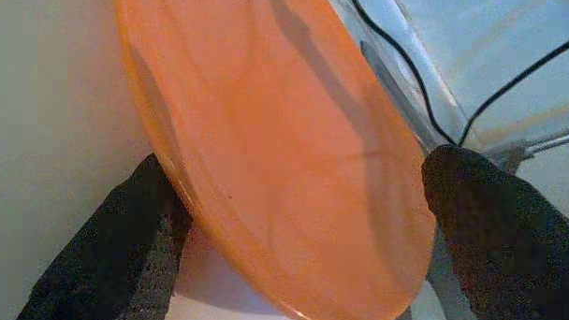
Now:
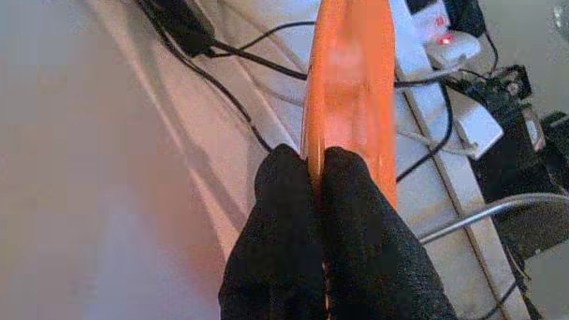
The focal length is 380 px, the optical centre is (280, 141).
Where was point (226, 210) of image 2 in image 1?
hidden
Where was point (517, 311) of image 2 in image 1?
out of view
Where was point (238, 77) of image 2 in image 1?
out of view
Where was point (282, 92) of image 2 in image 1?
out of view
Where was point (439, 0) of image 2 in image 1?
out of view
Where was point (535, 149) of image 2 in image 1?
out of view
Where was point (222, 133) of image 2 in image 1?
hidden
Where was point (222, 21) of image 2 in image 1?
out of view
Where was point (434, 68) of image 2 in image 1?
out of view
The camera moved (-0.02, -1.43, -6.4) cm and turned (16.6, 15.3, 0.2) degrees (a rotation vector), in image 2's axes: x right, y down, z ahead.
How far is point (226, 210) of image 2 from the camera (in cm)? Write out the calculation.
Same point in image 1: hidden, so can't triangulate
Depth ≈ 29.9 cm
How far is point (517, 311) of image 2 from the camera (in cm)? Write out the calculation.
Same point in image 1: out of view, so can't triangulate
Depth ≈ 72.2 cm
